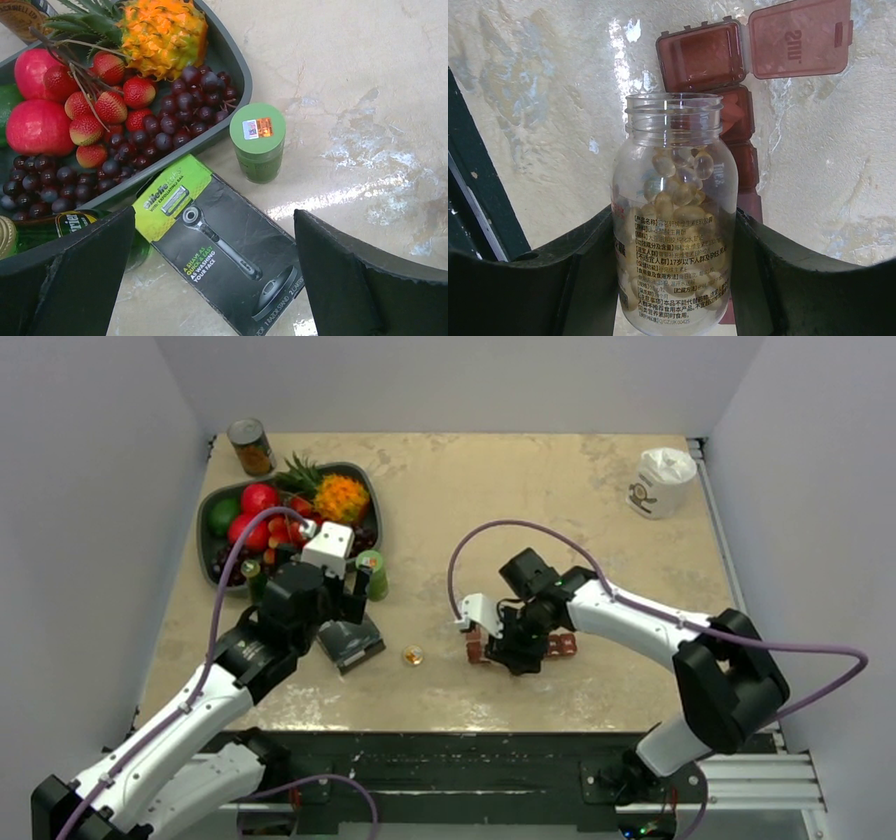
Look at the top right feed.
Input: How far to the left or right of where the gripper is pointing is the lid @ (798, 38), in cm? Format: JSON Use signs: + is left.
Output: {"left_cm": -4.8}
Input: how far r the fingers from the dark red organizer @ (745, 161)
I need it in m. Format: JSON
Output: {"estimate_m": 0.044}
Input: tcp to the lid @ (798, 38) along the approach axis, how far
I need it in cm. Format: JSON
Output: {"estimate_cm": 2.4}
